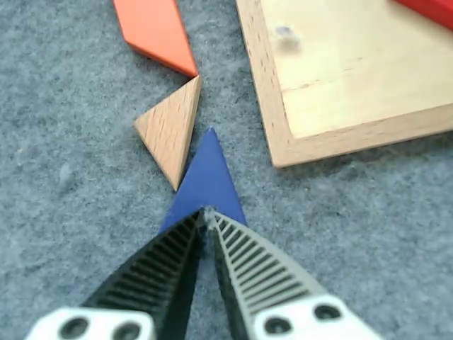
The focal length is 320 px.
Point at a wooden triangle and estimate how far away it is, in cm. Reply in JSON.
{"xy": [164, 127], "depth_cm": 13.1}
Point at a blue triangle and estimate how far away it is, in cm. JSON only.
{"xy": [207, 185], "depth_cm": 12.8}
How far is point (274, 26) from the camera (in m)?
0.13
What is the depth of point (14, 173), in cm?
14.8
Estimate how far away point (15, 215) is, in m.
0.15
